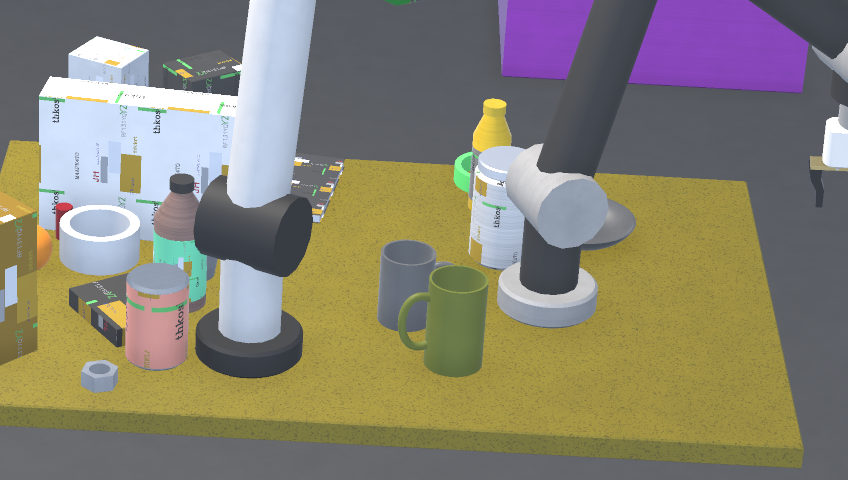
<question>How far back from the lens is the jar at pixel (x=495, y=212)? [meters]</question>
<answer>The depth is 3.69 m.</answer>
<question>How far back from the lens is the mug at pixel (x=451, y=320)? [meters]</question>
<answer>The depth is 3.45 m.</answer>
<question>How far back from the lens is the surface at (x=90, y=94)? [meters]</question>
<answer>The depth is 3.68 m.</answer>
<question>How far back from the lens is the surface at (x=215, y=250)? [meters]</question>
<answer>The depth is 3.41 m.</answer>
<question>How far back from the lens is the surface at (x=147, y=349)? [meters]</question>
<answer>The depth is 3.44 m.</answer>
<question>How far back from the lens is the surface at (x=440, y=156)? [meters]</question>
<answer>The depth is 5.72 m.</answer>
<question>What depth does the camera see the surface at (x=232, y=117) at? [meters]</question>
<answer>Roughly 3.65 m.</answer>
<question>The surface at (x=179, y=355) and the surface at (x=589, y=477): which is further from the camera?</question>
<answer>That's the surface at (x=589, y=477).</answer>
